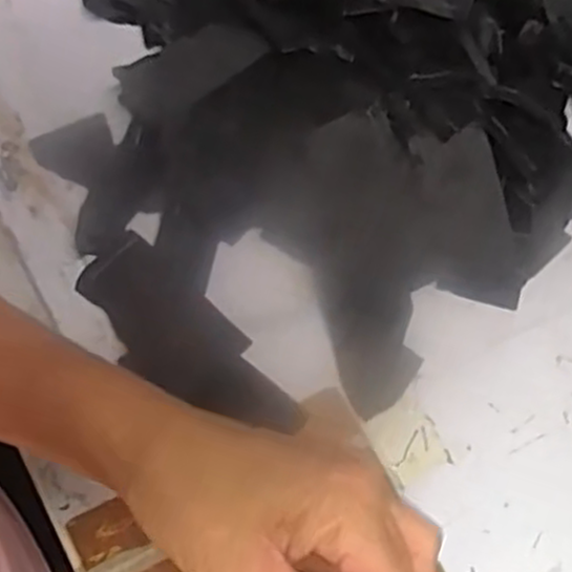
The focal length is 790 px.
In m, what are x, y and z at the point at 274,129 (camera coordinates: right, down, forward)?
(-0.007, -0.096, 0.522)

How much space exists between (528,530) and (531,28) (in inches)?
13.61

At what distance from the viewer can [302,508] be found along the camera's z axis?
0.754 feet

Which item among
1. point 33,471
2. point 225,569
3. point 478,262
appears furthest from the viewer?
point 478,262

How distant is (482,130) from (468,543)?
0.25m

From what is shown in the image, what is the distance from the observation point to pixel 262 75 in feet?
1.74

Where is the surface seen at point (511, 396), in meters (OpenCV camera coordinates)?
(0.141, 0.070, 0.487)

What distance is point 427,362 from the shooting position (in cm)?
49.3

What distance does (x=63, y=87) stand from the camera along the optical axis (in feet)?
1.91

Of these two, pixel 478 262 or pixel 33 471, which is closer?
pixel 33 471

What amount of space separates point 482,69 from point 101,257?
0.27 metres

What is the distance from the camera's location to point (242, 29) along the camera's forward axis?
548mm

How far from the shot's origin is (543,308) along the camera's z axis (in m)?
0.52

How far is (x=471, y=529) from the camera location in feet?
1.47

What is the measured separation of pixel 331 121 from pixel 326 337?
134 millimetres

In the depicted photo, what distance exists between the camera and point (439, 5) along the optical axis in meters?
0.52

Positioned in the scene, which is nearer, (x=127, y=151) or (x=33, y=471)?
(x=33, y=471)

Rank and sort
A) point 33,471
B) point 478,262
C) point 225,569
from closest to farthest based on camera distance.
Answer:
point 225,569 < point 33,471 < point 478,262

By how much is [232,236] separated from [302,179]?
58 millimetres

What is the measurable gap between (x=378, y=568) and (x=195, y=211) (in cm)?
33.3

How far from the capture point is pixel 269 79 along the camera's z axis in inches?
20.81

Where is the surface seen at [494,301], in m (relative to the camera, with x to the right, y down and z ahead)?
(0.136, 0.012, 0.515)

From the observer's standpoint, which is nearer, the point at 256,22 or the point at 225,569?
the point at 225,569
